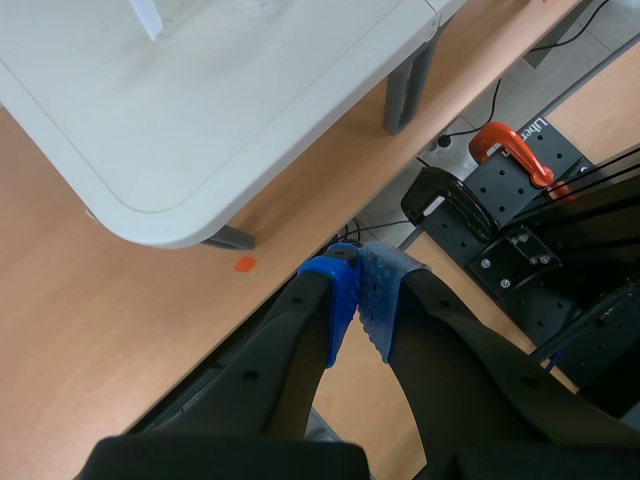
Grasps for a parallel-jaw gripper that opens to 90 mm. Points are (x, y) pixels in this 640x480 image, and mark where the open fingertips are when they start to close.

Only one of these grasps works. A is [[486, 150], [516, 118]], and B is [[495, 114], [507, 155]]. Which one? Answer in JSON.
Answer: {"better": "A", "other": "slips"}

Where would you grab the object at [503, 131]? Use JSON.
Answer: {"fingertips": [[509, 164], [532, 144]]}

